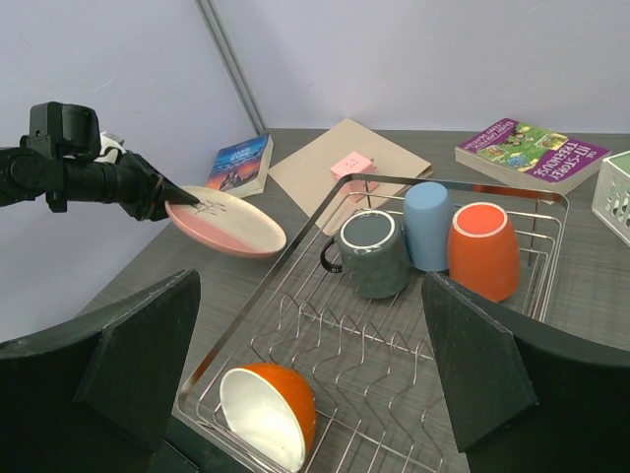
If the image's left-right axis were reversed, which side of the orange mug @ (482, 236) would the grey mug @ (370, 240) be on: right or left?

right

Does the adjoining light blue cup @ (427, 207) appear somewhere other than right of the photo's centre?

no

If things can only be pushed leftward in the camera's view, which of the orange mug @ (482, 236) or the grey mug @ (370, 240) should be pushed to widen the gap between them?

the grey mug

